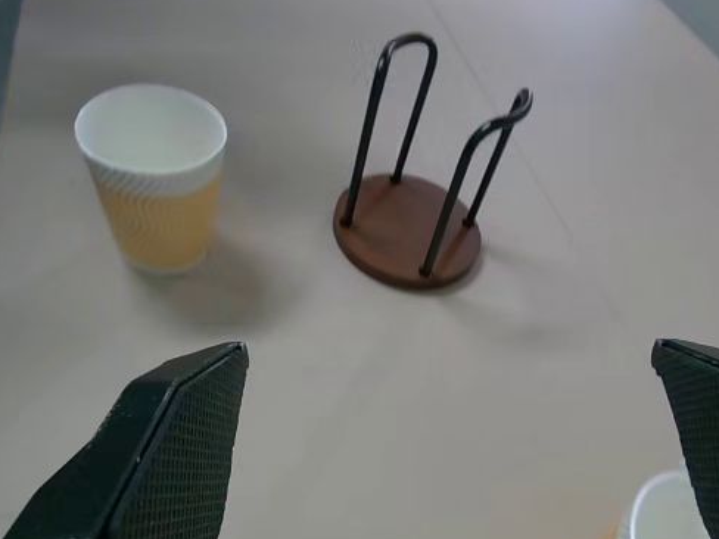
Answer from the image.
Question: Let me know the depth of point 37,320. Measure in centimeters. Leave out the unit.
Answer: 31

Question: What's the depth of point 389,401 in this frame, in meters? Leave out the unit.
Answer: 0.33

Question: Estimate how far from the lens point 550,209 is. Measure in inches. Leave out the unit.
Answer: 18

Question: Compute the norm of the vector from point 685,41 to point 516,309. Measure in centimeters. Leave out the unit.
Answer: 60

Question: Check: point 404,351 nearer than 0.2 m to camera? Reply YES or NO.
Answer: NO

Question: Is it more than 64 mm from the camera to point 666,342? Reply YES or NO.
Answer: YES

